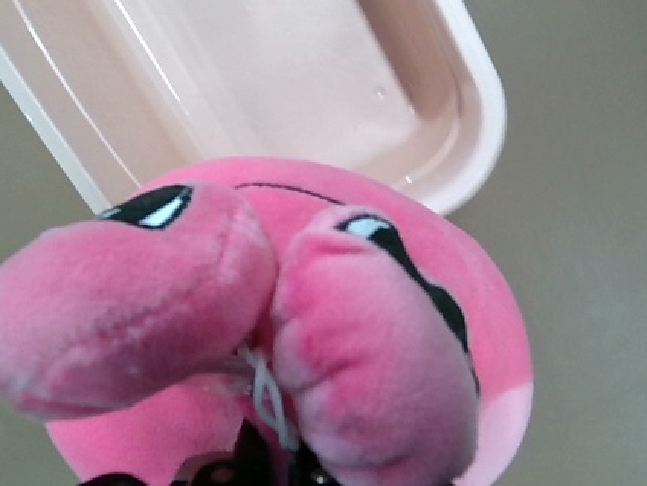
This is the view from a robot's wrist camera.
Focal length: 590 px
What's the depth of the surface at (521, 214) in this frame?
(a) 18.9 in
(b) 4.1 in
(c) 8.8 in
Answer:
(a) 18.9 in
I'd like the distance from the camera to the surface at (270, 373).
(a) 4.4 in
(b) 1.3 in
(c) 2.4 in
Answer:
(a) 4.4 in
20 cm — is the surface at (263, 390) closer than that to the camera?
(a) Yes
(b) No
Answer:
(a) Yes
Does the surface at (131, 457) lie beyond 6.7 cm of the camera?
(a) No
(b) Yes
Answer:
(b) Yes
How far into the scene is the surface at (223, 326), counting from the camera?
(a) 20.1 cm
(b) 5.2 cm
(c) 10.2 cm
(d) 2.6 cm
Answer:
(c) 10.2 cm
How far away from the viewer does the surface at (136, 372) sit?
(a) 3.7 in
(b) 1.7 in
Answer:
(a) 3.7 in
